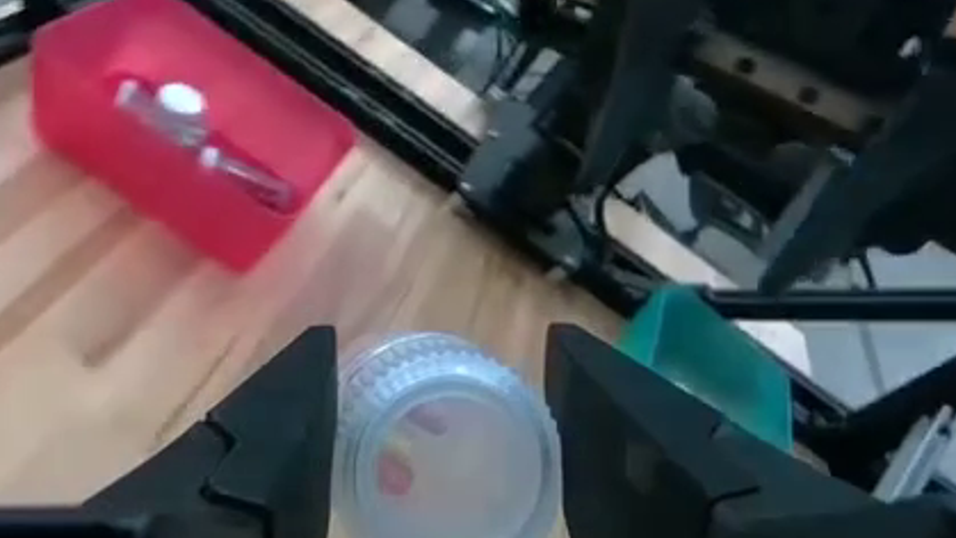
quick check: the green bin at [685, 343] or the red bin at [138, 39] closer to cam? It looks like the red bin is nearer.
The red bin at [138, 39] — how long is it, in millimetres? 202 mm end to end.
